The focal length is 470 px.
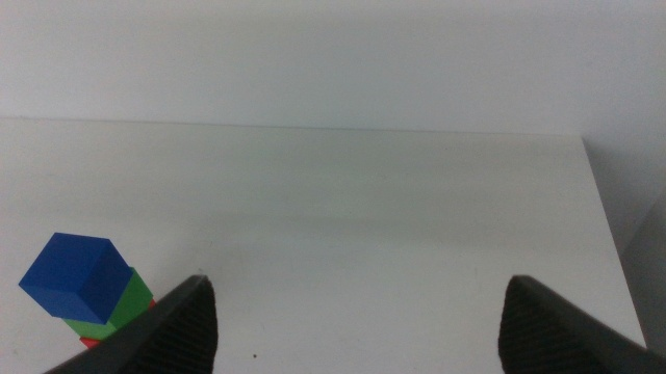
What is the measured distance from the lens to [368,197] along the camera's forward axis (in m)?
0.597

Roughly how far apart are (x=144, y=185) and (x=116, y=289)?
0.886 feet

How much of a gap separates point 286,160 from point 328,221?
0.127 metres

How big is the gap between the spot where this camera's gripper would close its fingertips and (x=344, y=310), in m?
0.386

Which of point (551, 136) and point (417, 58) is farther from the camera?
point (551, 136)

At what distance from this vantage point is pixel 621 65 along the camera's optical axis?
562mm

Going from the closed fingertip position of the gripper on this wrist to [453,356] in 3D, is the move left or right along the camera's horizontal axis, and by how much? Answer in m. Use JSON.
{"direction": "right", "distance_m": 0.109}

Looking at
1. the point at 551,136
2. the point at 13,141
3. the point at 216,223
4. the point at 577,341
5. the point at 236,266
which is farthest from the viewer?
the point at 13,141

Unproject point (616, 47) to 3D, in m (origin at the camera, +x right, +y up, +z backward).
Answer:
(0.327, 0.161, -0.546)

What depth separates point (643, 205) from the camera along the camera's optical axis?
71.4 cm

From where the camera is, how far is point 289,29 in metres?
0.595

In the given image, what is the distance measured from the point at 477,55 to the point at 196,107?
40.9 centimetres

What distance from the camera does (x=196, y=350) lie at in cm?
10.3

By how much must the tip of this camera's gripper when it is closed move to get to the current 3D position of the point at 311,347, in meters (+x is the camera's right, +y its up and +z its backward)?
(-0.028, -0.128, -0.348)

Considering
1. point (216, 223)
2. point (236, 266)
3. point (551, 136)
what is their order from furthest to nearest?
point (551, 136), point (216, 223), point (236, 266)

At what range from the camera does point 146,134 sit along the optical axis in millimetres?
699

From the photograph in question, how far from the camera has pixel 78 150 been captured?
0.678m

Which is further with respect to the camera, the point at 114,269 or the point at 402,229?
the point at 402,229

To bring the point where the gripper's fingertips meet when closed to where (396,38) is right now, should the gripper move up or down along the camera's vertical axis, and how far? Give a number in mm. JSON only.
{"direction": "up", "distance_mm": 213}

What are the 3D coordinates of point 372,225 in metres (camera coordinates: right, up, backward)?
(0.046, -0.048, -0.566)

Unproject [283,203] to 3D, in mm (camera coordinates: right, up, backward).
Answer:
(-64, -22, -600)

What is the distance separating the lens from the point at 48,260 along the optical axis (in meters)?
0.365

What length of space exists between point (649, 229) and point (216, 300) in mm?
640

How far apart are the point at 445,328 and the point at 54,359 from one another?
390 mm

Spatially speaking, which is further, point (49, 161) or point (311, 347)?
point (49, 161)

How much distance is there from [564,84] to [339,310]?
0.393 m

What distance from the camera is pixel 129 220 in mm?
590
